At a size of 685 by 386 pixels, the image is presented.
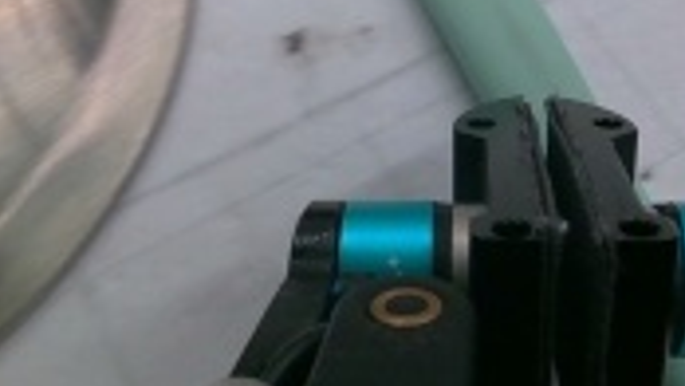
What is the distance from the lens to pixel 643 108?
12.1 cm

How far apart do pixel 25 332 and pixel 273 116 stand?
40 mm

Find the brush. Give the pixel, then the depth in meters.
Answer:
(486, 17), 0.120 meters

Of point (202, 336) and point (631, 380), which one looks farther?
point (202, 336)

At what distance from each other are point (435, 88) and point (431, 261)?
0.05 metres

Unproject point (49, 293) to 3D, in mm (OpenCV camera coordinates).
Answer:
(-35, 12, 109)

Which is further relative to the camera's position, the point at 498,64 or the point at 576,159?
the point at 498,64

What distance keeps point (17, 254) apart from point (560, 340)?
0.07 m

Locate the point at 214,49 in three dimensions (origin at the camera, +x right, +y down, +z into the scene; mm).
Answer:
(-18, -21, 124)

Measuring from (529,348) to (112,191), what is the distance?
6.1 centimetres

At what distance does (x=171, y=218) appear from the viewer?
113 mm

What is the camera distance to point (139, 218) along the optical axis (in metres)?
0.11

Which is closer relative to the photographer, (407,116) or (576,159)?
(576,159)

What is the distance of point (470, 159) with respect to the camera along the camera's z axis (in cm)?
9.0

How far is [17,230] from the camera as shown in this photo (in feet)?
0.35

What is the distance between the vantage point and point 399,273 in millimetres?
79

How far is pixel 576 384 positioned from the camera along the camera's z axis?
0.08 meters

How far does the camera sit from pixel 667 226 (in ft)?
0.24
